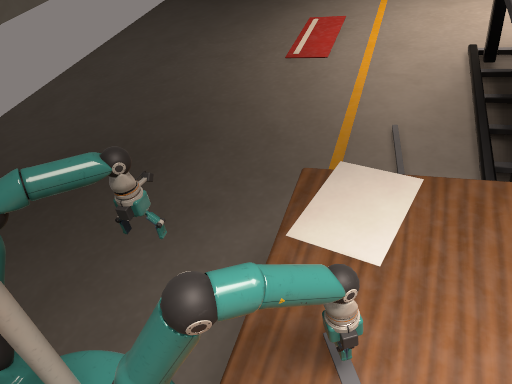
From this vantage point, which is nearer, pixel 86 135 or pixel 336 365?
pixel 336 365

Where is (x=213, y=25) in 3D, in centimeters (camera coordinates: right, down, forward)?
(-55.7, -218.2, 575.3)

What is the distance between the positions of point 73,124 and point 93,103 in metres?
0.402

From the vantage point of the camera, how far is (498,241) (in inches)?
48.27

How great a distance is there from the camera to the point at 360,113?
3.505 meters

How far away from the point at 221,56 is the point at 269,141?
192.7 centimetres

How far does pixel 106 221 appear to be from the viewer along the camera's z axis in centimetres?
290.6

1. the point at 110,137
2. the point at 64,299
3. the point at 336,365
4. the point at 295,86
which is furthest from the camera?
the point at 295,86

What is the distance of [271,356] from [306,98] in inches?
120.27

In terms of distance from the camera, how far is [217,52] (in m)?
4.984

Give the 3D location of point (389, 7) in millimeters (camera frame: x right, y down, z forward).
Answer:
(1617, -2235, 5319)

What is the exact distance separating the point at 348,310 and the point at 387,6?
5380mm

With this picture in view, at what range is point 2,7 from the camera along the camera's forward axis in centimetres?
742.9

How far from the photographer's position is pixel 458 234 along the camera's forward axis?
1.267 meters

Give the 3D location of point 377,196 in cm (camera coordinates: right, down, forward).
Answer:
(39.8, 1.5, 143.8)

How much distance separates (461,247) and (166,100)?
3459 mm

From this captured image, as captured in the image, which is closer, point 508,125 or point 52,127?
point 508,125

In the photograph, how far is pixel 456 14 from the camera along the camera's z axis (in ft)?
15.864

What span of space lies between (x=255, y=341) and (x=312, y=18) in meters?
4.995

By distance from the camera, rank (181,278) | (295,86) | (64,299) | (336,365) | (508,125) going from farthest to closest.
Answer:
1. (295,86)
2. (508,125)
3. (64,299)
4. (336,365)
5. (181,278)

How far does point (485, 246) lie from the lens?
121.9cm

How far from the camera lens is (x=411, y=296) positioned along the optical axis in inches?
44.42

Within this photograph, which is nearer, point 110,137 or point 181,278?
point 181,278
